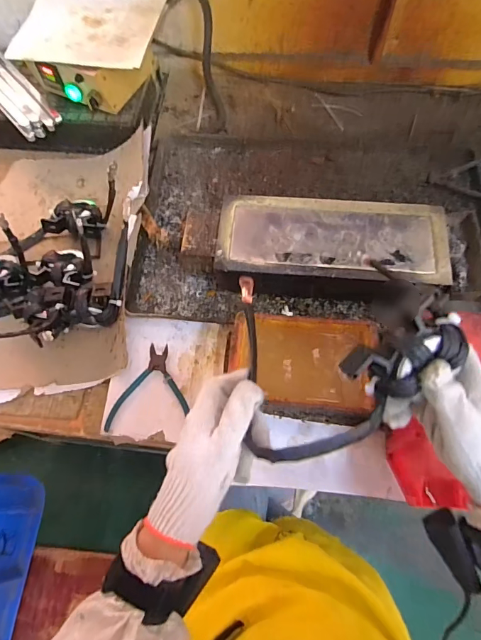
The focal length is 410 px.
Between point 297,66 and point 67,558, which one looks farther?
point 297,66

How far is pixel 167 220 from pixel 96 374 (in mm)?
302

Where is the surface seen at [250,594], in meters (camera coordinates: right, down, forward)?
(0.012, 0.331, 0.479)

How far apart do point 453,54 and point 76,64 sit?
74.9 cm

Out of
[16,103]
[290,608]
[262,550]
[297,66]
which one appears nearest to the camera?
[290,608]

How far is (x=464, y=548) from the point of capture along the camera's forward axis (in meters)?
0.364

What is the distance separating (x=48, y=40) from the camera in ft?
2.445

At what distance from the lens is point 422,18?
808 mm

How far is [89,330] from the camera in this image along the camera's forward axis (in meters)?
0.689

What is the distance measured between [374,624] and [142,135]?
2.647ft

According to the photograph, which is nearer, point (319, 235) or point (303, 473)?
point (303, 473)

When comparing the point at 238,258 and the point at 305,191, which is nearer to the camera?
the point at 238,258

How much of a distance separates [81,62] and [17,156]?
0.854 ft

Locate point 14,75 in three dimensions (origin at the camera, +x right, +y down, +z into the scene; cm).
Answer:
(-46.7, -50.6, 84.9)

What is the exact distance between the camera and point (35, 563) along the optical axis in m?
0.623

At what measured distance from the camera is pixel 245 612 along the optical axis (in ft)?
1.524

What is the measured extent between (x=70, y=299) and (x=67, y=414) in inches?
7.14

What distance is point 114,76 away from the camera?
2.484ft

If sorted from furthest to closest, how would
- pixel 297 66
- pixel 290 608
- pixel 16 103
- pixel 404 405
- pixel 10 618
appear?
1. pixel 297 66
2. pixel 16 103
3. pixel 10 618
4. pixel 290 608
5. pixel 404 405

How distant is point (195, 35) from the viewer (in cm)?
87.6

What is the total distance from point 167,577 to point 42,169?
31.77 inches

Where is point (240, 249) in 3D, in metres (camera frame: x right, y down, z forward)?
(-0.001, -0.107, 0.614)

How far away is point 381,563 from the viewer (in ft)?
4.147
